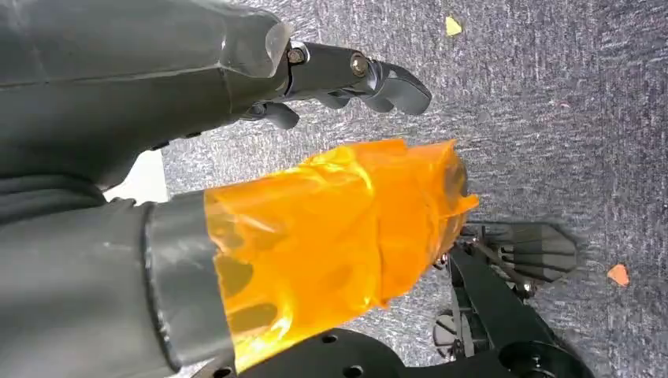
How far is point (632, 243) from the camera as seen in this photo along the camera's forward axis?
18.14 inches

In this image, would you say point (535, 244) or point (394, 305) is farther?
point (394, 305)

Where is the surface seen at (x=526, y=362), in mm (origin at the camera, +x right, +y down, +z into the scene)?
(133, 123, 238)

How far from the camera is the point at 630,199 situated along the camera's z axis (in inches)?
17.92

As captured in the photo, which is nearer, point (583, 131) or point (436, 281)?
point (583, 131)

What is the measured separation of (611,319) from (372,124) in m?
0.502

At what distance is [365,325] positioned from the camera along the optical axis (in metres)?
0.776

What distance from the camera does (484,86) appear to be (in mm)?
546

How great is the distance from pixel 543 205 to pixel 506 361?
14.01 inches

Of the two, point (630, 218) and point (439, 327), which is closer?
point (630, 218)

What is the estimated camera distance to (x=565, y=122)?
1.596ft

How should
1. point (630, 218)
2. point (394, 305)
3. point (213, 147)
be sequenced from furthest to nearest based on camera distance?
point (213, 147) > point (394, 305) > point (630, 218)

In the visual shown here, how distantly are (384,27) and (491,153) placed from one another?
30.6 centimetres

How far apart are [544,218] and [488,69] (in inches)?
9.89

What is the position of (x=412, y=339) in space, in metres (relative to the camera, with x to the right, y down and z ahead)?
(0.153, 0.314, 0.711)

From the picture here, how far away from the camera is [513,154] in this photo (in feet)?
1.753

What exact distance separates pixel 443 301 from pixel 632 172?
0.369 m

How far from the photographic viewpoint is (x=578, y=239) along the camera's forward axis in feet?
1.633

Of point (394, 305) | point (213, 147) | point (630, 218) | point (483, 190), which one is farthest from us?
point (213, 147)

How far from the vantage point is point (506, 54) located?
52.1cm

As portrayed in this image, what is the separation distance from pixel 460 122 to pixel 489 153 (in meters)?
0.072

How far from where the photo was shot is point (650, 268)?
45.5 centimetres

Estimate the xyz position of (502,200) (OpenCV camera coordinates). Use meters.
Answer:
(0.268, 0.016, 0.554)
